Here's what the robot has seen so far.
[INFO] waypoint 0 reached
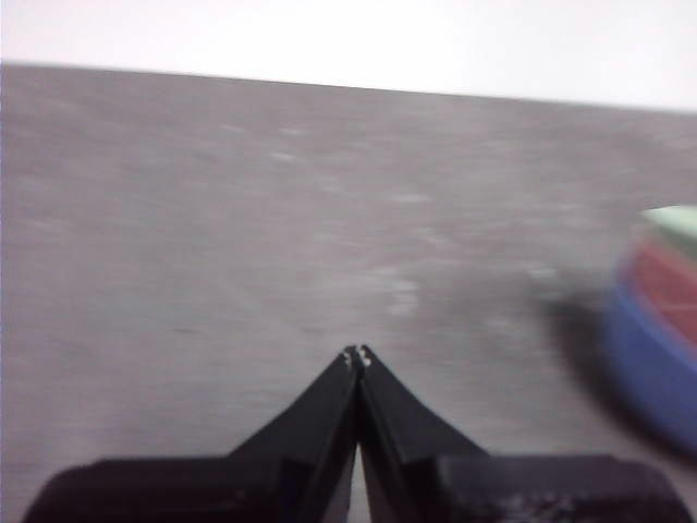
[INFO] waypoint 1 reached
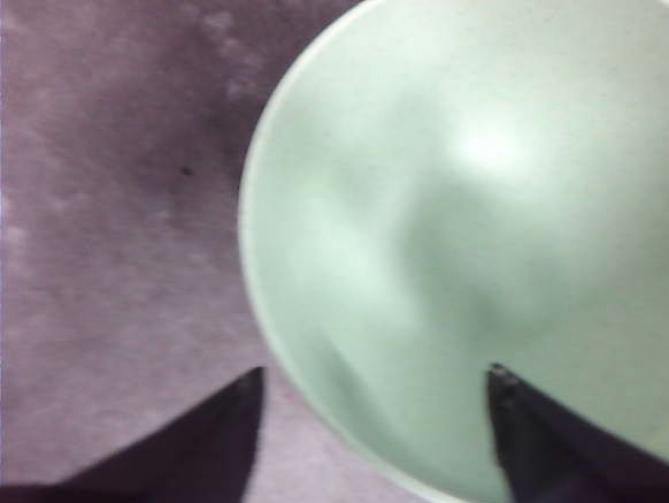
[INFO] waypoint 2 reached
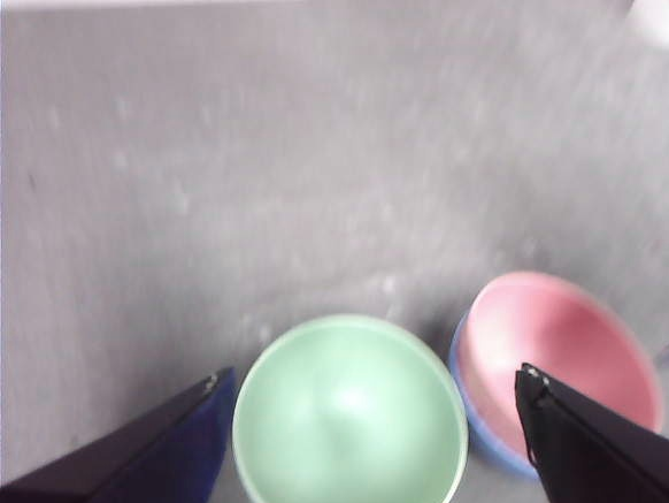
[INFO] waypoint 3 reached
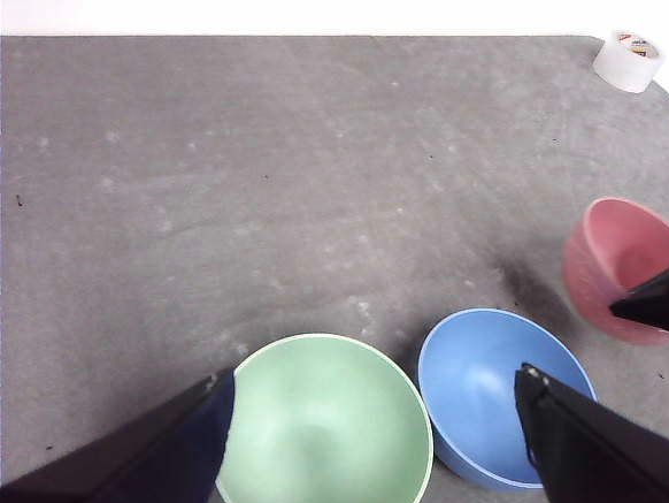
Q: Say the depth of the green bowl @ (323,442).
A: approx. 0.419 m
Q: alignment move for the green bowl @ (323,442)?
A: left: 0.042 m / down: 0.199 m
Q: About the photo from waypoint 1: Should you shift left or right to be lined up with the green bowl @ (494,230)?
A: right
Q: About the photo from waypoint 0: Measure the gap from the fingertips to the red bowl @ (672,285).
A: approx. 0.197 m
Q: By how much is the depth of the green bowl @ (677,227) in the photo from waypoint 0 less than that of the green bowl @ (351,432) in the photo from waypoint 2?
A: 0.130 m
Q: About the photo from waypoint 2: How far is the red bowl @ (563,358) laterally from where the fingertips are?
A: right: 0.153 m
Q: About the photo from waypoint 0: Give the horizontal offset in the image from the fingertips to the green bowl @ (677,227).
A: right: 0.178 m
